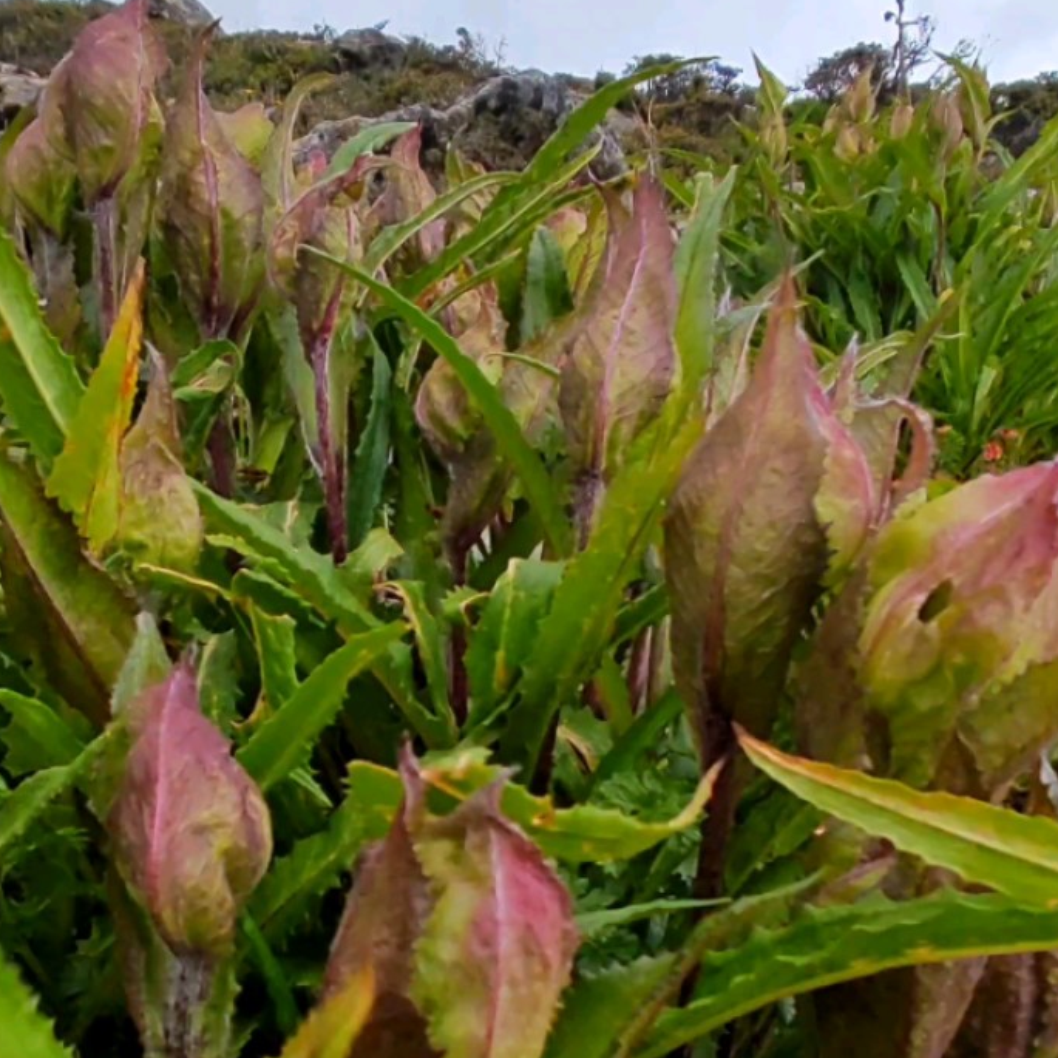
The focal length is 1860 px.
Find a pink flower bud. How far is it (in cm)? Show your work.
Position in the image: (762, 532)
Opposite edges: (714, 760), (800, 297)
Span in pixels = √((800 - 714)² + (760 - 297)²) = 471 px
Real span ≈ 9.3 cm
Depth = focal length × real span / span in pixels = 1860 × 9.3 / 471 = 36.7 cm
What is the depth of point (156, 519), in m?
0.488
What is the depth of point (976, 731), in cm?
33.7
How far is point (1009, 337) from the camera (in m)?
1.567
